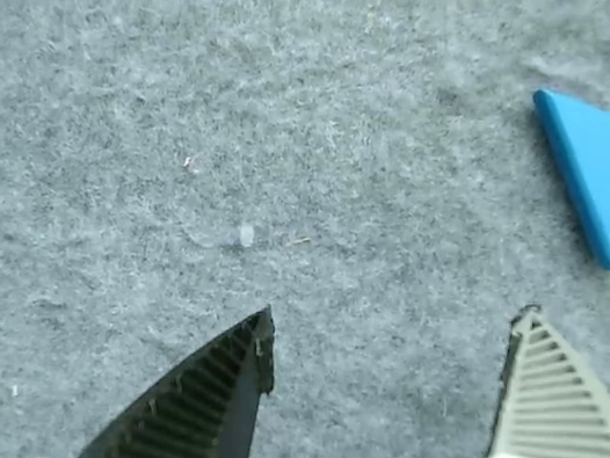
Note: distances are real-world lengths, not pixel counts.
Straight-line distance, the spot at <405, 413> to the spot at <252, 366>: 52 millimeters.
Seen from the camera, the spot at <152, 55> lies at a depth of 144 millimeters.
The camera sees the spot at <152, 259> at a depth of 145 millimeters.
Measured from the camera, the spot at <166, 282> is 145 millimeters away.
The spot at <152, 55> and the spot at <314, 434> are 113 millimeters apart.
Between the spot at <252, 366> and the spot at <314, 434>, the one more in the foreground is the spot at <252, 366>.
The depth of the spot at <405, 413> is 141 millimeters.
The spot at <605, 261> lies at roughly 129 millimeters from the camera.
